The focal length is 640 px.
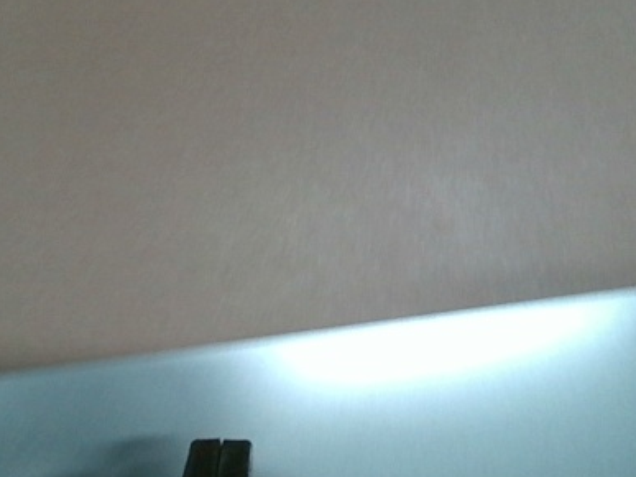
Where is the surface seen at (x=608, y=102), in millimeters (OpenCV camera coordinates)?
(116, -54, 265)

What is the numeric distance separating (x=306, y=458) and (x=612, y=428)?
11.4 centimetres

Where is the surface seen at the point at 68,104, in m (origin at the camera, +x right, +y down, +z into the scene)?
(-0.092, -0.049, 0.226)

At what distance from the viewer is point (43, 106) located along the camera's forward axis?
22.4 cm

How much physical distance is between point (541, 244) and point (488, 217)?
23mm

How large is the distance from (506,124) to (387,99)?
0.049 m

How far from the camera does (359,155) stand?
24.4 centimetres

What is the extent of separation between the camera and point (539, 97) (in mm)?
260

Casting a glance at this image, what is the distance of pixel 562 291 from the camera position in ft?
0.829

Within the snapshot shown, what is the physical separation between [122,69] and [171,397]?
0.395 ft

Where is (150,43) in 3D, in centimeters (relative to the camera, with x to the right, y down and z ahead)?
(-6.3, -7.3, 23.4)

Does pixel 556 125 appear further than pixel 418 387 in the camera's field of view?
Yes

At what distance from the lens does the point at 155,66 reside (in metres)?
0.233

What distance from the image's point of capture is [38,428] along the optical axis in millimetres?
205

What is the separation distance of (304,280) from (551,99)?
4.83 inches

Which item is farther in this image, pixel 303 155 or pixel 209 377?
pixel 303 155

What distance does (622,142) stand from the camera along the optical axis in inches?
10.39

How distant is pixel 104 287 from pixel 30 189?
0.044 m

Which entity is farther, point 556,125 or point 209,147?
point 556,125

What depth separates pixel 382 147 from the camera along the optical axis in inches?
9.68

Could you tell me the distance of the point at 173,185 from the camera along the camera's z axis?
0.230 meters
